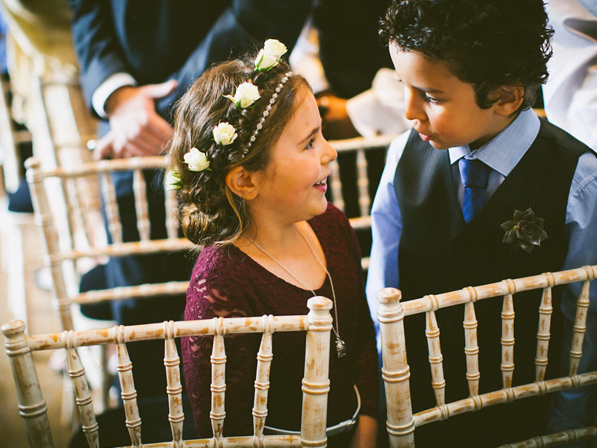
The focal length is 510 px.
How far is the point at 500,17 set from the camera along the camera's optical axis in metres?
0.85

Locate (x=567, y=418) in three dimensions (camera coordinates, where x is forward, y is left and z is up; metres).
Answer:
(1.05, -0.55, -0.40)

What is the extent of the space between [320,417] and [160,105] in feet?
3.67

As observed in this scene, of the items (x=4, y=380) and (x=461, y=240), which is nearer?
(x=461, y=240)

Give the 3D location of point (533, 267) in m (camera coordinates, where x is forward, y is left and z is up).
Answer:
(1.01, -0.47, -0.09)

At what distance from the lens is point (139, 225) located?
5.02 feet

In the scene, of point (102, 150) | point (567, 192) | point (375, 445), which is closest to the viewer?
point (567, 192)

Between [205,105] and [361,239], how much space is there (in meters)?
0.96

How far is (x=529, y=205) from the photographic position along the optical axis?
3.24 ft

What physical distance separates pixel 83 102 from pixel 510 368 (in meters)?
2.13

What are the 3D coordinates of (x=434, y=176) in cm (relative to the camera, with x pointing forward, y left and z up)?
(108, -29, 10)

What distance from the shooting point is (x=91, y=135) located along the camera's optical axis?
7.84 ft

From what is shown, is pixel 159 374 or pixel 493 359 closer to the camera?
pixel 493 359

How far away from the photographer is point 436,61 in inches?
35.2

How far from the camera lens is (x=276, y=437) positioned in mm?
839

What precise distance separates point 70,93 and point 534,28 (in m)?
1.96

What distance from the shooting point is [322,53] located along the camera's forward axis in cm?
213

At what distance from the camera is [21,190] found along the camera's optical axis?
86.1 inches

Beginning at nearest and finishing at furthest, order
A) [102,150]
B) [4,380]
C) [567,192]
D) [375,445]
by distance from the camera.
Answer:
[567,192] → [375,445] → [102,150] → [4,380]

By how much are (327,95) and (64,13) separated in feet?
3.55

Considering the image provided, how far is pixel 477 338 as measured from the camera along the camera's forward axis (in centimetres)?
107

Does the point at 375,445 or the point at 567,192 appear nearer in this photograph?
the point at 567,192

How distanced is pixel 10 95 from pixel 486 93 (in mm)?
3416
